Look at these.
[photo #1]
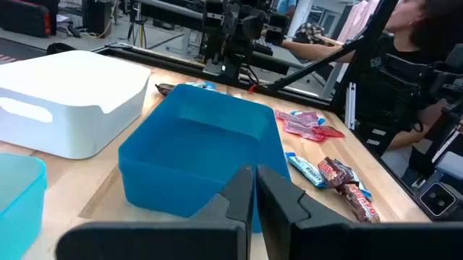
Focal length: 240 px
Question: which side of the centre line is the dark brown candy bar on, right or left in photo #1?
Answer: right

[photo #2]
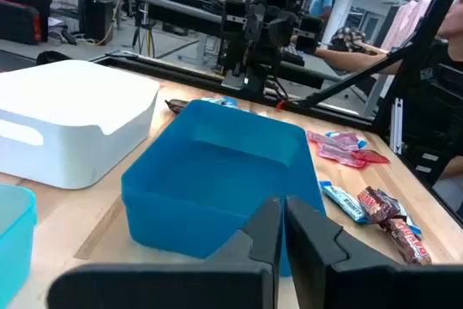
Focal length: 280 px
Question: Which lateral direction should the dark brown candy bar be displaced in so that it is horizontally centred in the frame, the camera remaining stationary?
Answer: left

